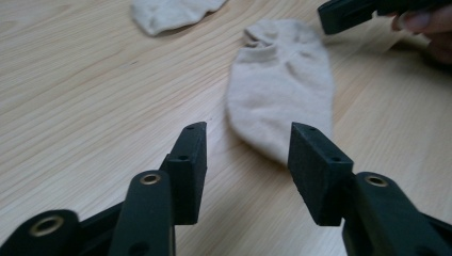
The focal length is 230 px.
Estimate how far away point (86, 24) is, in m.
0.22
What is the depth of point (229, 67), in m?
0.20
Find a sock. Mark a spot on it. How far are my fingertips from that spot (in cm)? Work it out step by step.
Where the fingertips would meet: pixel (247, 141), depth ~ 11.2 cm
Sock: pixel (281, 83), depth ~ 18.4 cm
Forward = object depth - fingertip depth = 18.4 - 11.2 = 7.2 cm
Right of the fingertips ~ 3.5 cm
Down from the fingertips ~ -4.2 cm
Straight-line distance = sqrt(forward**2 + right**2 + down**2) = sqrt(7.2**2 + 3.5**2 + (-4.2)**2) = 9.0 cm
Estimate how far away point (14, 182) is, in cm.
12.6
